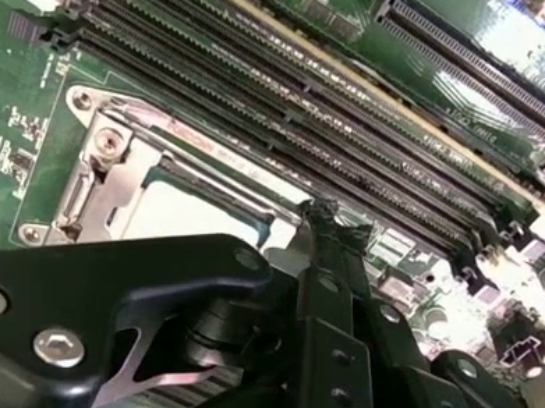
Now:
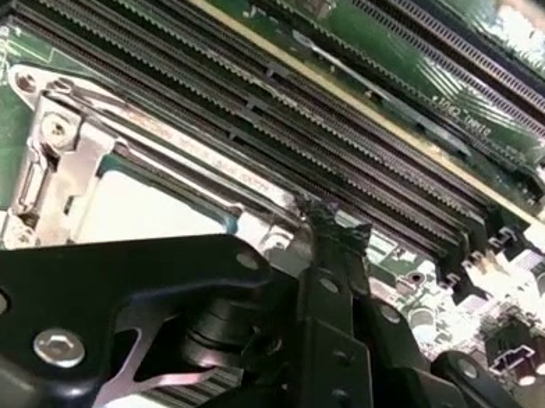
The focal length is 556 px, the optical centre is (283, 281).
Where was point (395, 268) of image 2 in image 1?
[410, 269]
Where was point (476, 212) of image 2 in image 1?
[485, 211]
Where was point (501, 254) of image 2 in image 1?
[510, 246]
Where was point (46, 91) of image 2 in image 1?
[101, 108]
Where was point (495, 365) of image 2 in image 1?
[505, 358]
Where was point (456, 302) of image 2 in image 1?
[472, 294]
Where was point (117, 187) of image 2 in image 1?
[160, 197]
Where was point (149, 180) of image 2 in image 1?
[190, 189]
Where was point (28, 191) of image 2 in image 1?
[74, 204]
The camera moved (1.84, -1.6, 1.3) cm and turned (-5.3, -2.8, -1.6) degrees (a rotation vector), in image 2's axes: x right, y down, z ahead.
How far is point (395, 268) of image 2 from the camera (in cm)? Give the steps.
Match in image 1: (410, 269)
Lens distortion: small
Without the rotation = (410, 269) rotated by (5.3, 2.8, 1.6) degrees = (441, 221)
Shift in y = 221 - 268 = -47 px
Pixels from centre = 221 - 281 = -60 px
Depth = (focal length * move down - pixels from centre * move ahead) / shift = (556 * (-1.6) - (-60) * 1.3) / (-47) = (-889.6 - (-78)) / (-47) = -811.6 / (-47) = 17.3 cm
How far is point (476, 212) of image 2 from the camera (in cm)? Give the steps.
Match in image 1: (485, 211)
Lens distortion: small
Without the rotation = (485, 211) rotated by (5.3, 2.8, 1.6) degrees = (523, 162)
Shift in y = 162 - 212 = -50 px
Pixels from centre = 162 - 281 = -119 px
Depth = (focal length * move down - pixels from centre * move ahead) / shift = (556 * (-1.6) - (-119) * 1.3) / (-50) = (-889.6 - (-154.7)) / (-50) = -734.9 / (-50) = 14.7 cm
